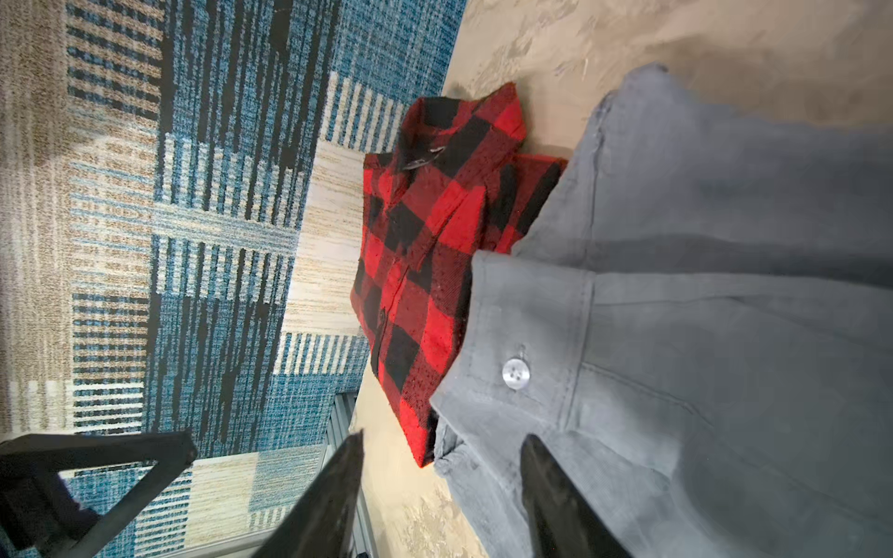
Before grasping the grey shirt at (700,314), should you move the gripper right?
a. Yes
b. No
a. Yes
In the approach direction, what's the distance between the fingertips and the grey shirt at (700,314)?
1.9 centimeters
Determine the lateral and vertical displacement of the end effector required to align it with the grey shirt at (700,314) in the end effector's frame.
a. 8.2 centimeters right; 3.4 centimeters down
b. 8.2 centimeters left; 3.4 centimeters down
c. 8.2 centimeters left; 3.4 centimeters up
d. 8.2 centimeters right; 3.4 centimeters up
d. 8.2 centimeters right; 3.4 centimeters up
